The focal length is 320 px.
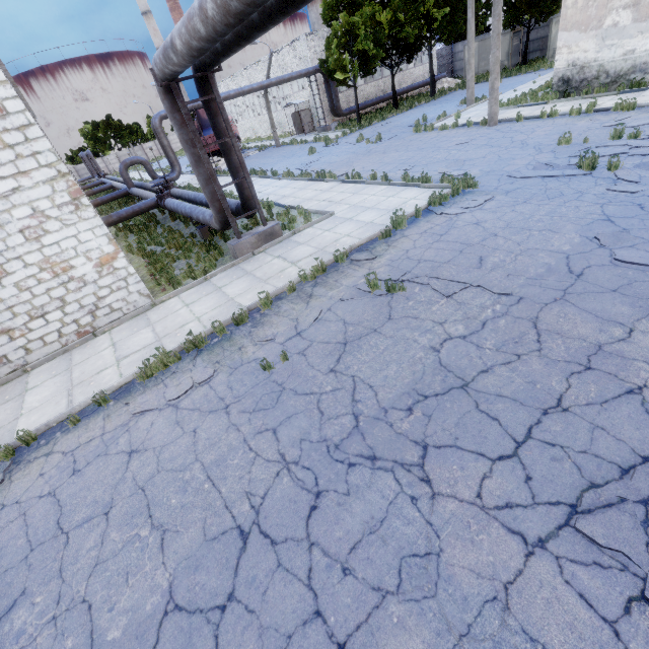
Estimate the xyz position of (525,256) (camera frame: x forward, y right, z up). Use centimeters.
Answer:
(667, 414, 141)

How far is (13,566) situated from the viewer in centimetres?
413

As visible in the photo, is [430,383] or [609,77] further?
[609,77]

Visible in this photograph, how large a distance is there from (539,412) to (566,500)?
1.05 m

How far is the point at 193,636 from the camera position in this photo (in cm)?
309

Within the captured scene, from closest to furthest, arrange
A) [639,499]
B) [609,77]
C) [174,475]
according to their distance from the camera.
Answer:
1. [639,499]
2. [174,475]
3. [609,77]

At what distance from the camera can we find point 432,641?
105 inches

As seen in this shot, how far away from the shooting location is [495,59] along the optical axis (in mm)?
14898

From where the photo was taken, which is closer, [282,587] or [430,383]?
[282,587]

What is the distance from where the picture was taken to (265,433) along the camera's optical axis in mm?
4777

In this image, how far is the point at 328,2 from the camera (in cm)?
2517

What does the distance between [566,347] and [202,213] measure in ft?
38.1

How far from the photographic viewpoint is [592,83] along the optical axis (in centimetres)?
1606

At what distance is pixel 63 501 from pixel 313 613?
4102 mm

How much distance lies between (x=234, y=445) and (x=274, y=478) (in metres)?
0.90

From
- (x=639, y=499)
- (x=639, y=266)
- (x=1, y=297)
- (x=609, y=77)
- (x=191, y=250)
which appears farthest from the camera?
(x=609, y=77)

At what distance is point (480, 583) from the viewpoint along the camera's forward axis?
2.87 m

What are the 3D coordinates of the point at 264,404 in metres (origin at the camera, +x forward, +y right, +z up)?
(5.25, -0.98, -1.29)

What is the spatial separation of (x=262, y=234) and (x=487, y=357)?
804 centimetres

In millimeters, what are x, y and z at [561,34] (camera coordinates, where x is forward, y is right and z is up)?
(16031, 11698, 14303)

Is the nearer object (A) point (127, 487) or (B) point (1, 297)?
(A) point (127, 487)

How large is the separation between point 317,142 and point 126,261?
2461 cm

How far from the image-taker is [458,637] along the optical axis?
264 cm
